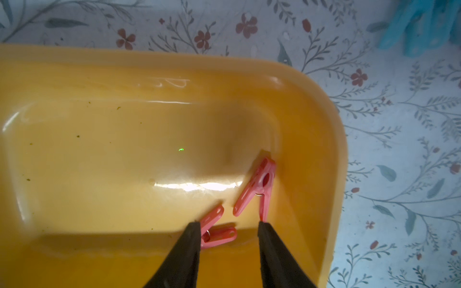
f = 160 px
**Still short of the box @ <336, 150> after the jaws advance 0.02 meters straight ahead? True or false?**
false

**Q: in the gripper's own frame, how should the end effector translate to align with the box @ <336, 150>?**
0.054 meters right, 0.048 meters up

